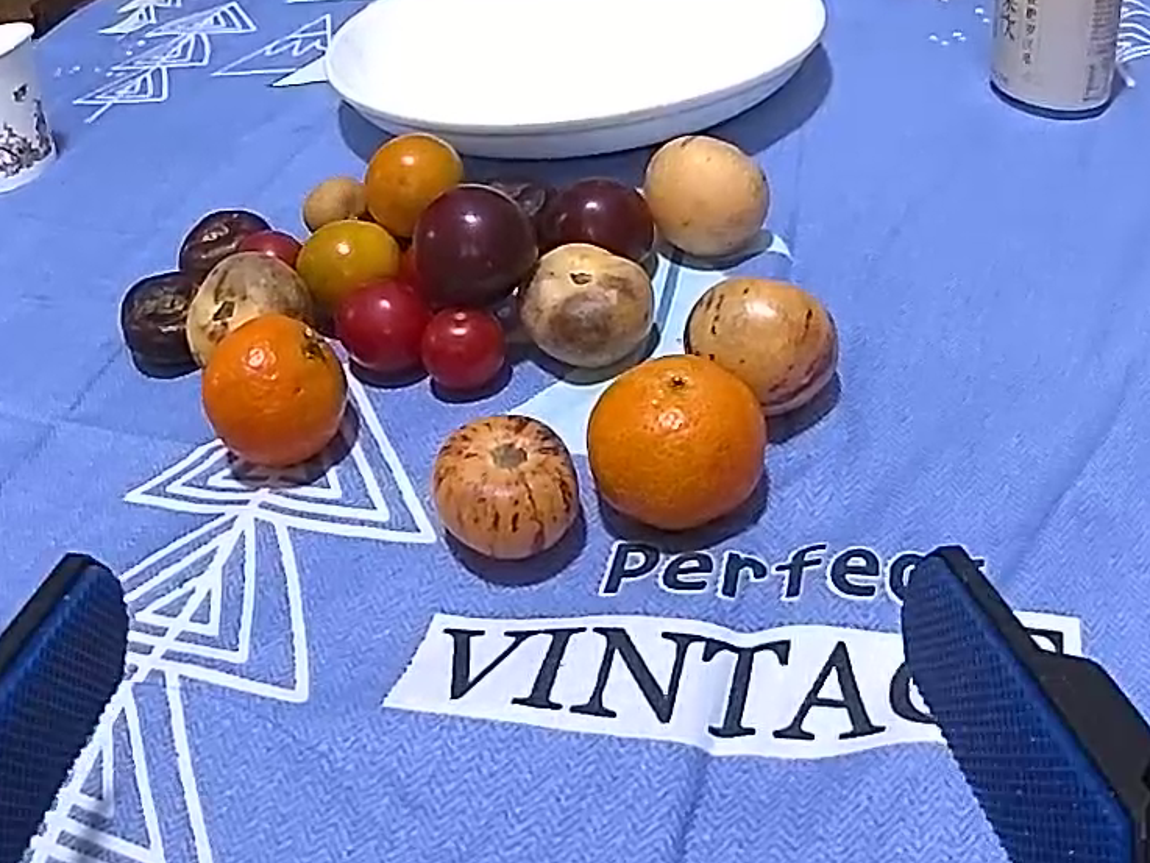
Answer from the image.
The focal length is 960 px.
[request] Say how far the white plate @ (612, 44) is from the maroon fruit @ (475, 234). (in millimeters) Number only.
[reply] 255
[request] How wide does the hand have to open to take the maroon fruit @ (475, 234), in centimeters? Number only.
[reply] 4.0
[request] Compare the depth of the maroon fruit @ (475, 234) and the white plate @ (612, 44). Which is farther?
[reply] white plate
